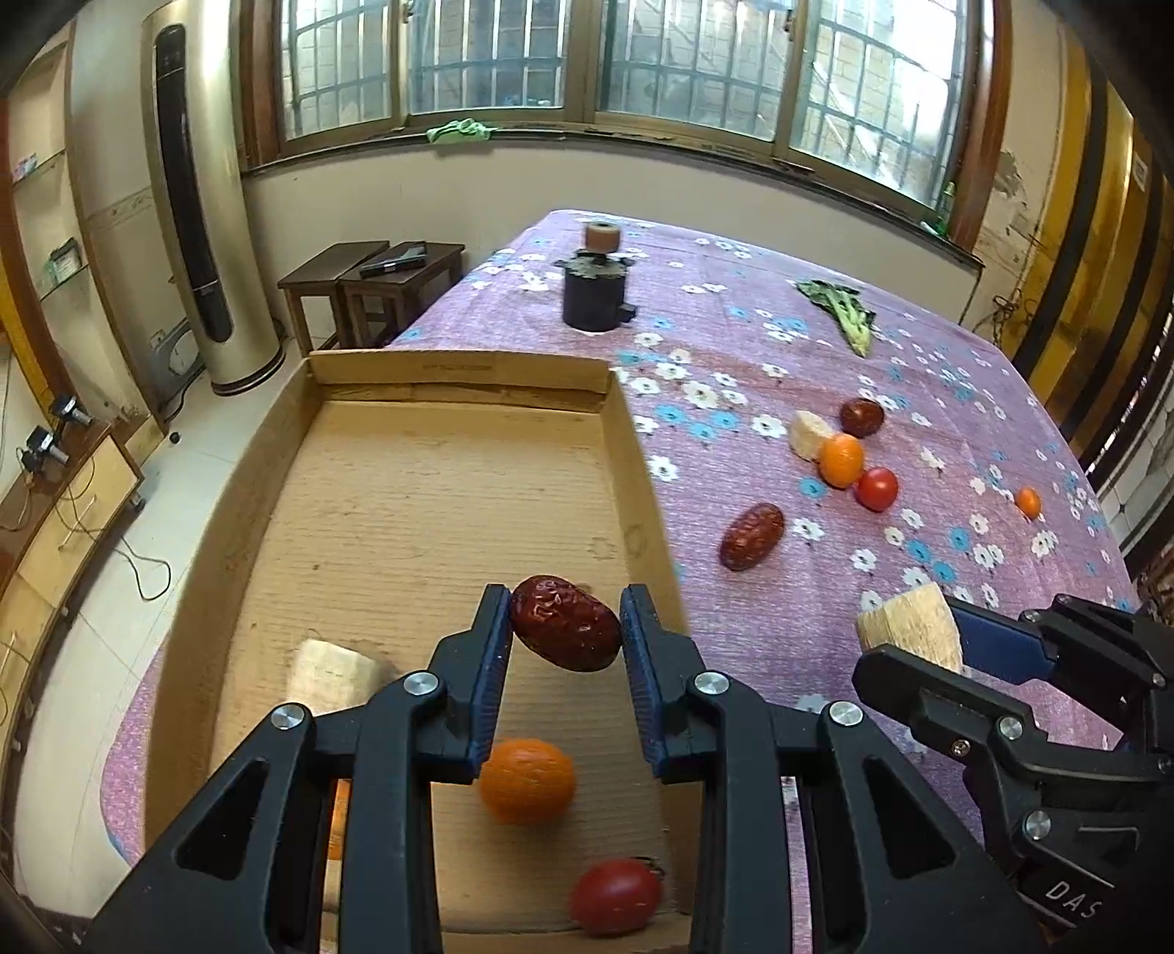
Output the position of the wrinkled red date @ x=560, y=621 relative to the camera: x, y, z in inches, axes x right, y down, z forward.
(0.0, 1.4, 4.3)
